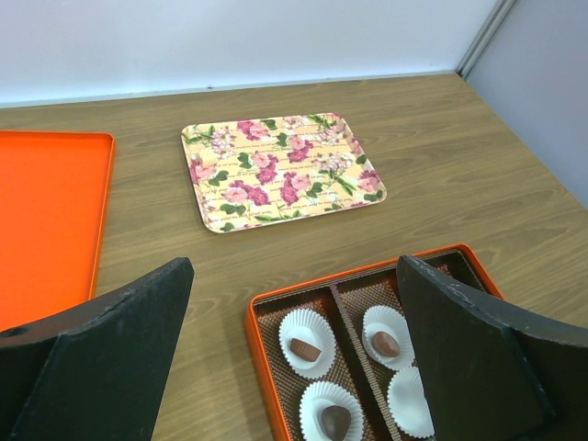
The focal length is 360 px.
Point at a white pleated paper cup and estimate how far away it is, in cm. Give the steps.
Location: (305, 325)
Edge pixels: (292, 311), (324, 374)
Apparent size = √((324 − 292)² + (374 − 311)²) = 71 px
Actual size ≈ 7.9 cm
Distance from the camera = focal length × actual size ÷ apparent size = 360 × 7.9 ÷ 71 = 40.1 cm
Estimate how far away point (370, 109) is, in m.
0.73
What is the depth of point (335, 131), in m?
0.66
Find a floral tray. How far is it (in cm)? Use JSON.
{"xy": [272, 170], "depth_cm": 57.7}
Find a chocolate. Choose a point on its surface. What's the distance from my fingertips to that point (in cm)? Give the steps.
Where the fingertips would meet: at (292, 266), depth ≈ 14.9 cm
Chocolate: at (303, 349), depth ≈ 41.5 cm
Ahead = object depth − fingertip depth = 41.5 − 14.9 = 26.6 cm
Right of the fingertips ≈ 0.9 cm
Down from the fingertips ≈ 12.8 cm
Total distance = √(ahead² + right² + down²) = √(26.6² + 0.9² + 12.8²) = 29.5 cm
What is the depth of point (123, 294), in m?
0.10
